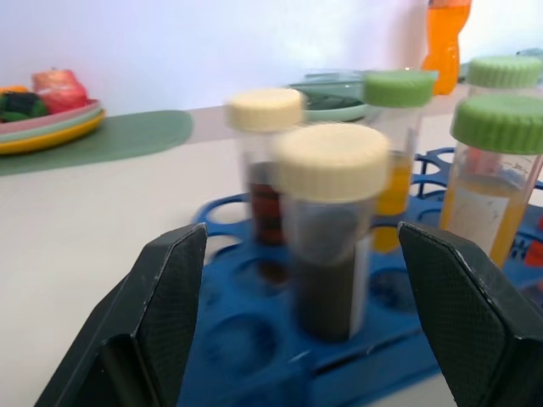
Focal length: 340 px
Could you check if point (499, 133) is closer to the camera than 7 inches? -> Yes
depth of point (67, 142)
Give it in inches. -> About 18.3 inches
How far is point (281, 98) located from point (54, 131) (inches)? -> About 15.8 inches
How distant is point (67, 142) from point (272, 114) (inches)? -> About 16.8 inches
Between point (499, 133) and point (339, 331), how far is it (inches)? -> About 3.3 inches
